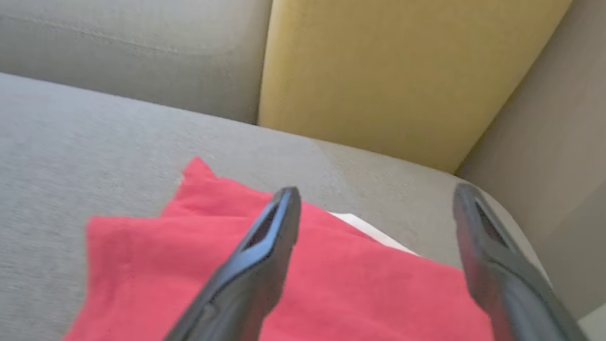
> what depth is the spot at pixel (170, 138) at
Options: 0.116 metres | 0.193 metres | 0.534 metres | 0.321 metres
0.321 metres
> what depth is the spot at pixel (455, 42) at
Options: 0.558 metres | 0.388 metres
0.388 metres
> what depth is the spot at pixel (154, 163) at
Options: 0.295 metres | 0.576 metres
0.295 metres
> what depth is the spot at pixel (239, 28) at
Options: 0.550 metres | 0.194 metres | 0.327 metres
0.550 metres
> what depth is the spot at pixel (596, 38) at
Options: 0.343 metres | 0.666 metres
0.343 metres
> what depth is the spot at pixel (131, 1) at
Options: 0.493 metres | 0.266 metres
0.493 metres
